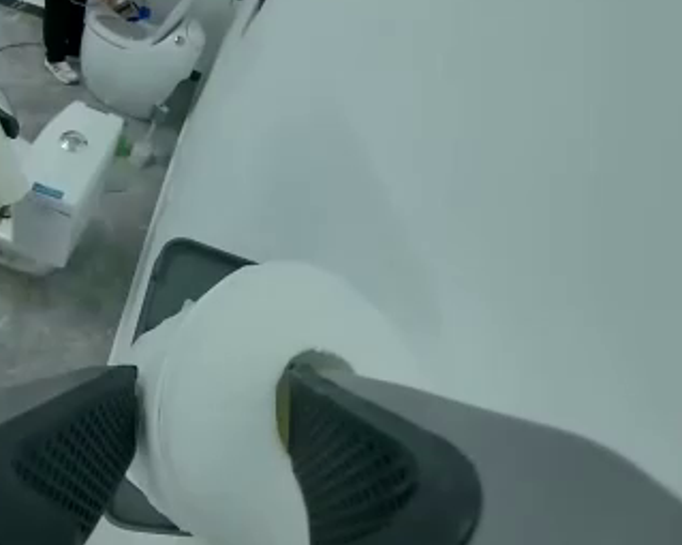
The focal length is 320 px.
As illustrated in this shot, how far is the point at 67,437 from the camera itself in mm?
54

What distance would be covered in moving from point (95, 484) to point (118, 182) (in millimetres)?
1469

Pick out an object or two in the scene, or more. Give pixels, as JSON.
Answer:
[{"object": "roll", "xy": [221, 419]}]

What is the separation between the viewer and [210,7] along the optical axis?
4.310 ft

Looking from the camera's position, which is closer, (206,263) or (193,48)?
(206,263)

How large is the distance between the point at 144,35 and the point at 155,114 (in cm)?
43.4

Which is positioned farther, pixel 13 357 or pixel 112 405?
pixel 13 357

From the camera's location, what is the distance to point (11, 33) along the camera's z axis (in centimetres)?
87.3

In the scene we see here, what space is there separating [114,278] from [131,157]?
0.61 m

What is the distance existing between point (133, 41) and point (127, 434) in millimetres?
1656

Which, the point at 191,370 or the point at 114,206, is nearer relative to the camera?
the point at 191,370

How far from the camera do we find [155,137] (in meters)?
1.31

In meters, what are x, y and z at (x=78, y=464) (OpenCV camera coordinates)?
(-0.058, 0.052, 0.059)

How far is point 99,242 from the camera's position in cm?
103.7

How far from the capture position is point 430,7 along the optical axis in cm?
20.9

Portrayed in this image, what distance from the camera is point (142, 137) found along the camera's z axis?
129.2 centimetres

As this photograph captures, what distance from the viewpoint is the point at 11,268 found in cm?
77.4

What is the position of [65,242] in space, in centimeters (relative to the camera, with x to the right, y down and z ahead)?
(-73.9, -5.2, 66.7)
